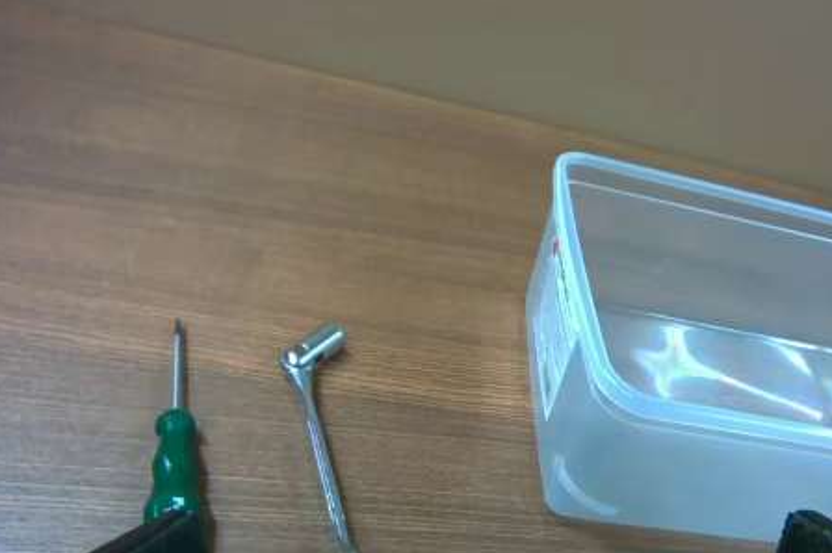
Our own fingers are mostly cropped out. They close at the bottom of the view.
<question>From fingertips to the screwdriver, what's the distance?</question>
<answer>The gap is 19 cm.</answer>
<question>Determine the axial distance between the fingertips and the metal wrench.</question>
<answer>19 cm from the fingertips.</answer>
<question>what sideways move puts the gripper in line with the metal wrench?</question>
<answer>9 cm left, roughly.</answer>
